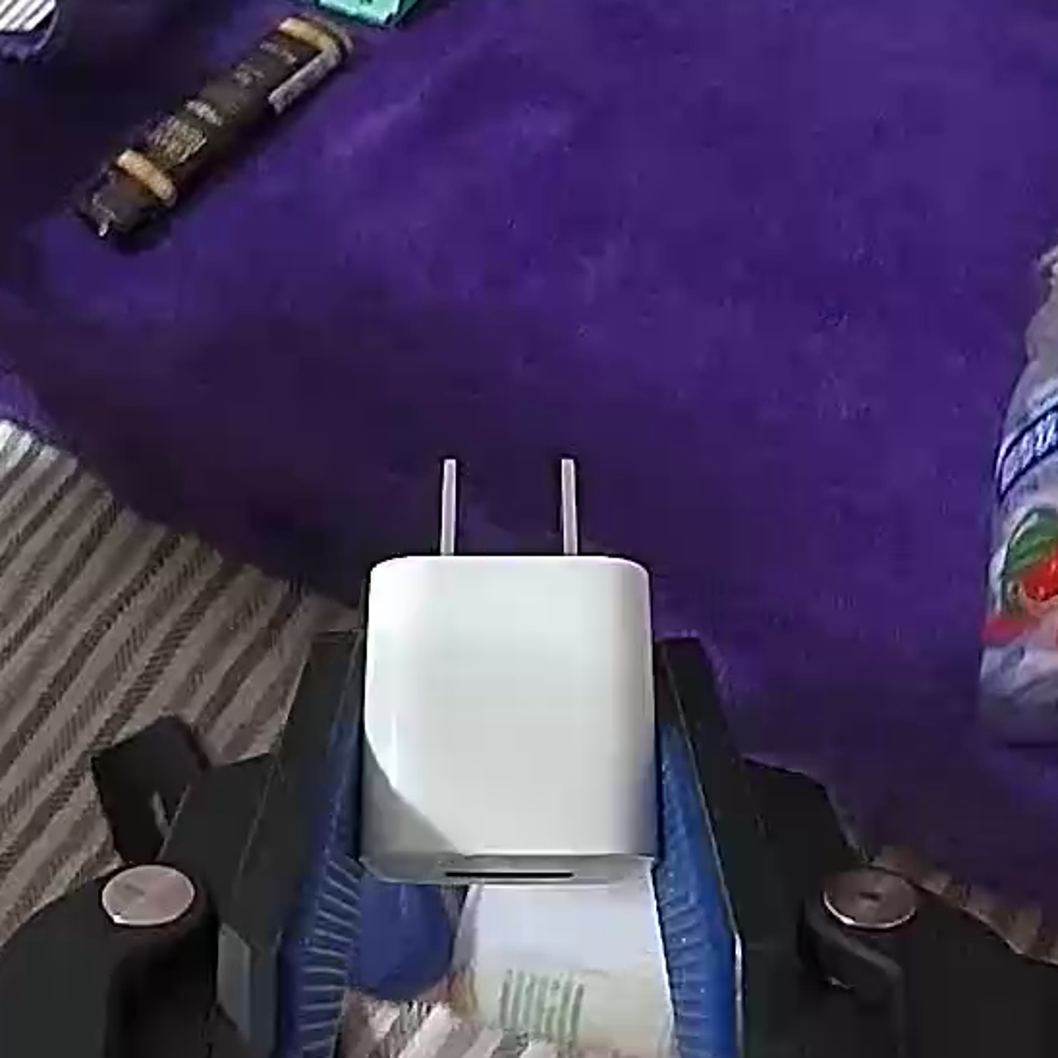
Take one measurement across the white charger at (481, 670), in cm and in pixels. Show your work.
Real size ≈ 2.6 cm
Endpoints: (363, 670), (651, 670)
Size in the image = 651 - 363 = 288 px
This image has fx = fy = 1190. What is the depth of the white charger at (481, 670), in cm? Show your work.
Depth = focal length × real size / size in the image = 1190 × 2.6 / 288 = 10.7 cm
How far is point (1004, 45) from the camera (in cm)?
25.0
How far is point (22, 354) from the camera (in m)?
0.219
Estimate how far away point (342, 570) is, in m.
0.191
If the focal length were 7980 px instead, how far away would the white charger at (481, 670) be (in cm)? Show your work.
Depth = focal length × real size / size in the image = 7980 × 2.6 / 288 = 72.0 cm
